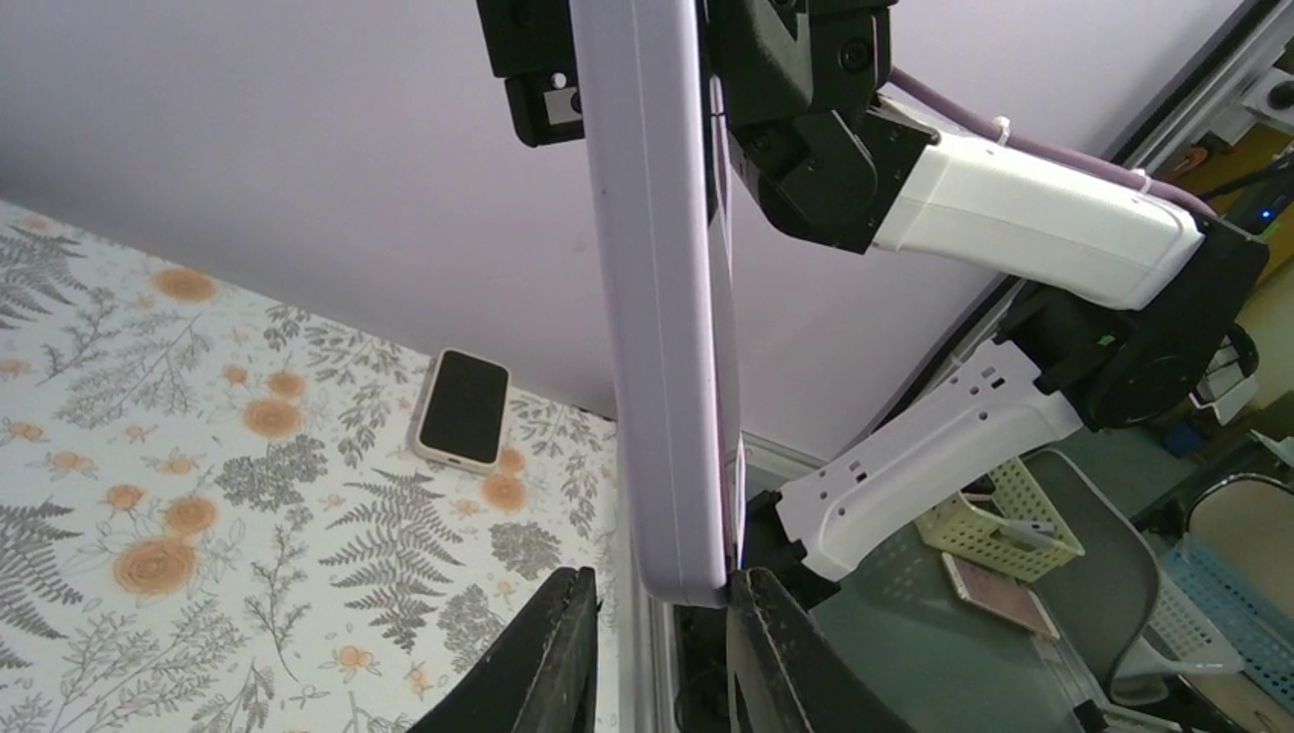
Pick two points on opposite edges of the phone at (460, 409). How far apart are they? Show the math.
Real size ≈ 7.4 cm
Edge pixels: (425, 399), (502, 421)
Size in pixels = √((502 − 425)² + (421 − 399)²) = 80 px
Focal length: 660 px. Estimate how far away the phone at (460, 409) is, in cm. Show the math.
Depth = focal length × real size ÷ size in pixels = 660 × 7.4 ÷ 80 = 61.0 cm
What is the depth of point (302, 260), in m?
0.666
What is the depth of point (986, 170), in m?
0.289
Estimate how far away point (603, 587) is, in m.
0.554
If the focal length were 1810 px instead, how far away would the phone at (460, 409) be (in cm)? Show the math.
Depth = focal length × real size ÷ size in pixels = 1810 × 7.4 ÷ 80 = 167.4 cm
